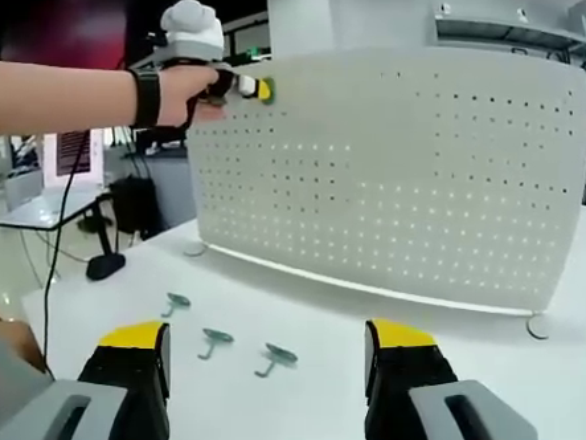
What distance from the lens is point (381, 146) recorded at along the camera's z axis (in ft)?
1.19

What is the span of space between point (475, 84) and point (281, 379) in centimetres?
42.8

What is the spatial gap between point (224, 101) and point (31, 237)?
3683 mm

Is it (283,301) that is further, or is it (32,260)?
(32,260)

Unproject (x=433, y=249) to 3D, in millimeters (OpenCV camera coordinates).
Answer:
(206, 47, 373)

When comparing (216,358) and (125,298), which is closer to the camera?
(216,358)

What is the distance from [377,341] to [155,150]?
2.98m

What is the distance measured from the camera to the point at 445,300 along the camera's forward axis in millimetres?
385

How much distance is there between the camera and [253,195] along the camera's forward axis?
501 millimetres

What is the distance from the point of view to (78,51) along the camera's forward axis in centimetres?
47.0

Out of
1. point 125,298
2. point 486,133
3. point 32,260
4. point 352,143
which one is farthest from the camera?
point 32,260

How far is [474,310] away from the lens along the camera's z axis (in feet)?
1.18

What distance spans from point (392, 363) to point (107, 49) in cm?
78.1

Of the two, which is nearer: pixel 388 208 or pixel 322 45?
pixel 388 208

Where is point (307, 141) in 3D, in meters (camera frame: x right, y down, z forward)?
(0.023, -0.119, 0.412)

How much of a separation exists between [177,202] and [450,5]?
10.455 feet

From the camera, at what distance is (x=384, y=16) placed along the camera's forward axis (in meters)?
2.09

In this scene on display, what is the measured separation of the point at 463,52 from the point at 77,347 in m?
0.67

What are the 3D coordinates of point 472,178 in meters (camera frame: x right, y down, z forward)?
(0.239, -0.048, 0.312)

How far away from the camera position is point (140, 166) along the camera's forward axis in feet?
8.08

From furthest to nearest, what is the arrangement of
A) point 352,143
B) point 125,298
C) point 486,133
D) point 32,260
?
point 32,260 > point 125,298 > point 352,143 > point 486,133

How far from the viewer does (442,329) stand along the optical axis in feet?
1.12

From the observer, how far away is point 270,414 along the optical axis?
0.801ft
